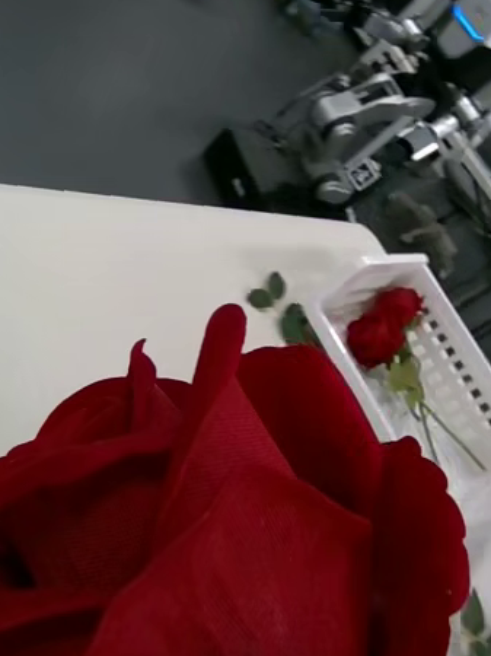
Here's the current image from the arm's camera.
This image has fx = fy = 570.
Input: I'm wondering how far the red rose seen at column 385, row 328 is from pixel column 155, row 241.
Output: 34 centimeters
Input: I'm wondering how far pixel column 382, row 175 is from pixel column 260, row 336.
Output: 153 centimeters
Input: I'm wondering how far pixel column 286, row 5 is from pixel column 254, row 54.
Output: 165 centimeters
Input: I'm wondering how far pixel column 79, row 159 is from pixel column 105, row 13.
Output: 113 centimeters
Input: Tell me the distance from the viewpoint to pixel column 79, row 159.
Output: 193 centimeters
